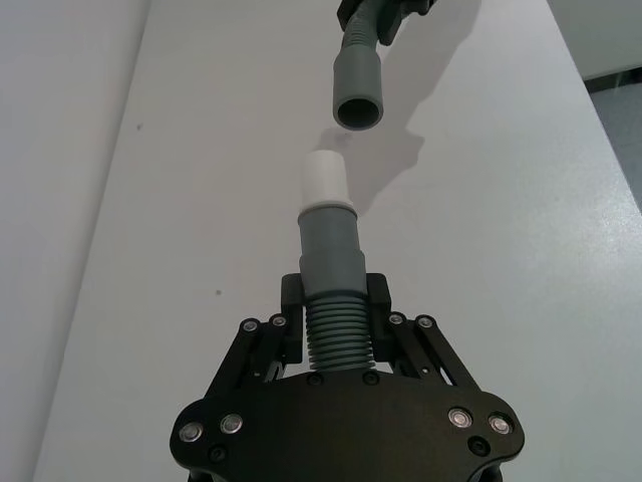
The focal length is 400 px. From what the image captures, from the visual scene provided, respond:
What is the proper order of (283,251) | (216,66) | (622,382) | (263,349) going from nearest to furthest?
(263,349), (622,382), (283,251), (216,66)

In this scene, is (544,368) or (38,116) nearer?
(544,368)

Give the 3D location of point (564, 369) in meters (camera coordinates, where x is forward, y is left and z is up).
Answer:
(0.215, -0.134, -0.069)

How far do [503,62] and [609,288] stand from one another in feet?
0.69

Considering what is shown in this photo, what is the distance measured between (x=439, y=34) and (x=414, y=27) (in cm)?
2.8

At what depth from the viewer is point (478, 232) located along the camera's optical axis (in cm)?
26.8

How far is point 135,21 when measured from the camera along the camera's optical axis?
50.3 centimetres

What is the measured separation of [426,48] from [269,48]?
17.2 cm

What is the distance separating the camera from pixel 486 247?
0.26 metres

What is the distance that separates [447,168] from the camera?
29.9cm

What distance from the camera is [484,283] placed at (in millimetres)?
249

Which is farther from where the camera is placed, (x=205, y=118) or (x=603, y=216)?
(x=205, y=118)

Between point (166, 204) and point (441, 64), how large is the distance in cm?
27.7

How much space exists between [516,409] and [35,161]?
16.15 inches

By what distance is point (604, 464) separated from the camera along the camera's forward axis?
19.0cm

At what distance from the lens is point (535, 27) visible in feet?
1.14

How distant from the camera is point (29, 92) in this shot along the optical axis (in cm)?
34.8

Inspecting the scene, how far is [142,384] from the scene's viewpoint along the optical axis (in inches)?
10.33

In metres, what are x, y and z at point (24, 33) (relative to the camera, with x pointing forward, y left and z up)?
(0.353, 0.267, 0.188)

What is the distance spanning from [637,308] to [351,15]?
238mm

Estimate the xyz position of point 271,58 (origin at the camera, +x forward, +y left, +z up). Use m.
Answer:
(0.422, 0.052, 0.197)

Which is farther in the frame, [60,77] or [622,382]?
[60,77]

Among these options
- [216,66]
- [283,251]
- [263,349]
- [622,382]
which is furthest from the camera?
[216,66]
